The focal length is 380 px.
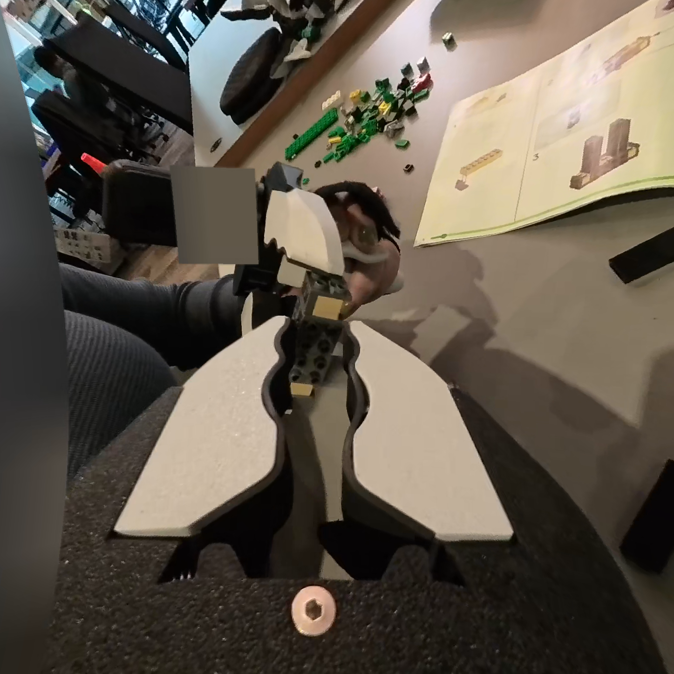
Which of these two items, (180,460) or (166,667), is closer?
(166,667)

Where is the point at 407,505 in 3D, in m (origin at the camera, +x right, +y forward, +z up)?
(0.012, 0.066, -0.030)

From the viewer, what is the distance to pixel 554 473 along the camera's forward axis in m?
0.21

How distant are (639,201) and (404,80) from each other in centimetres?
33.0

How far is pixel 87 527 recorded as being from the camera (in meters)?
0.06

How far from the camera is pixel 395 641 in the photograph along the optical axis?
46 millimetres

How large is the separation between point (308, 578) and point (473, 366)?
0.19 m

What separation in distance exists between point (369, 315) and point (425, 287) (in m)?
0.06

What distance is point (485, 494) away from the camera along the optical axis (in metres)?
0.07

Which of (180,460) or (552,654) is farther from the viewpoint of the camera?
(180,460)

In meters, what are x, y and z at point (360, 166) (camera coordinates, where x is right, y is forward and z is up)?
(0.027, 0.460, 0.203)

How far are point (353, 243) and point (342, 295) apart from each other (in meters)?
0.06

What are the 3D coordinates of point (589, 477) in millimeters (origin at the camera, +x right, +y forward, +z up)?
(132, 201, -74)

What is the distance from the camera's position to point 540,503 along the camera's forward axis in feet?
0.22

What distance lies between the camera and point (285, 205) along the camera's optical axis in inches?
6.54

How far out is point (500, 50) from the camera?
398 mm

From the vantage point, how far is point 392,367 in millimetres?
102

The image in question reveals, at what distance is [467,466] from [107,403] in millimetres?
246

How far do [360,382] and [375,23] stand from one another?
713mm

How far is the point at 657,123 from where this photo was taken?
0.815 feet
